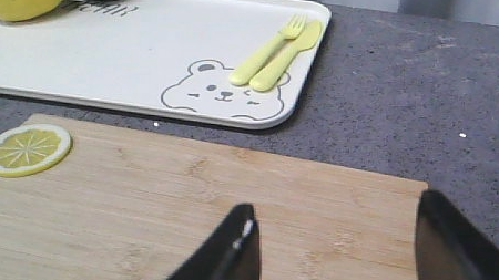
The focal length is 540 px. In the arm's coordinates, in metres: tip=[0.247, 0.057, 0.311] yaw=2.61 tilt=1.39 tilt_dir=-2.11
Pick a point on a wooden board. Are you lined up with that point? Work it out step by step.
Wooden board: at (80, 237)
Spot straight below the gripper: below the picture
Gap right in the picture ≈ -0.158 m
Gap up in the picture ≈ 0.164 m
Picture right, in the arm's axes = (cos(yaw), sin(yaw)) = (cos(2.61), sin(2.61)) = (-0.862, 0.507)
Picture up, in the arm's axes = (-sin(yaw), cos(yaw)) = (-0.507, -0.862)
Move = gap right × picture right + gap up × picture up = -0.158 × (-0.862, 0.507) + 0.164 × (-0.507, -0.862) = (0.053, -0.221) m
Target = tip + move = (0.247, 0.057) + (0.053, -0.221) = (0.300, -0.164) m
Distance to move = √(0.053² + (-0.221)²) = 0.227 m
Lined up (within 0.02 m)? 0.227 ≥ 0.02, so no
